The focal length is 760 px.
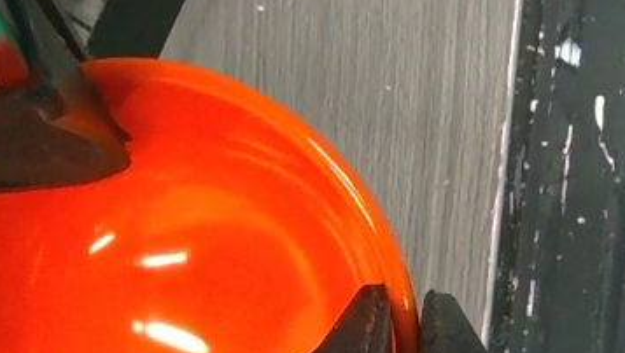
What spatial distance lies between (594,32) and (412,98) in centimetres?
8.8

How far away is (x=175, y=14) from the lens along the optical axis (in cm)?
37.3

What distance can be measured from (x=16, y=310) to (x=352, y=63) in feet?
0.731

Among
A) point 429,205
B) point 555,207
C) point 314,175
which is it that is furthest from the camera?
point 429,205

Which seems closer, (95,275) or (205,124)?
(205,124)

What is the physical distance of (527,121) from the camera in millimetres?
335

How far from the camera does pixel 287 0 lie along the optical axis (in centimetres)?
38.1

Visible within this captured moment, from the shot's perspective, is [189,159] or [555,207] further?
[555,207]

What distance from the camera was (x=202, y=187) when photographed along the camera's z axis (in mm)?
179

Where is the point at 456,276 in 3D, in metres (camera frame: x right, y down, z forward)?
(0.068, 0.048, 0.351)

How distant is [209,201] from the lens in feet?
0.588

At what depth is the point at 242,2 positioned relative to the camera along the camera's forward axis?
391mm

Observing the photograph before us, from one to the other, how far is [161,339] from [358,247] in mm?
59

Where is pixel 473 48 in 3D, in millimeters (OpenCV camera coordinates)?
(75, -59, 344)

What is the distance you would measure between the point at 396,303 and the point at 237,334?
6.1 cm

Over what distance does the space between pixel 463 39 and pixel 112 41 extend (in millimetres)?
156

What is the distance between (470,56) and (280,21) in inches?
3.83

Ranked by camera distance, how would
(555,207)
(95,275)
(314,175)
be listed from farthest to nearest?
(555,207)
(95,275)
(314,175)

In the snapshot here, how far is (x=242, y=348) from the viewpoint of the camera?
0.180 meters

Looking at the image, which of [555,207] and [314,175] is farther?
[555,207]

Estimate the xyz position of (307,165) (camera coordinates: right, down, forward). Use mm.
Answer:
(-1, -2, 153)

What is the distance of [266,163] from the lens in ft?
0.549

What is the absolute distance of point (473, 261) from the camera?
34.8 cm
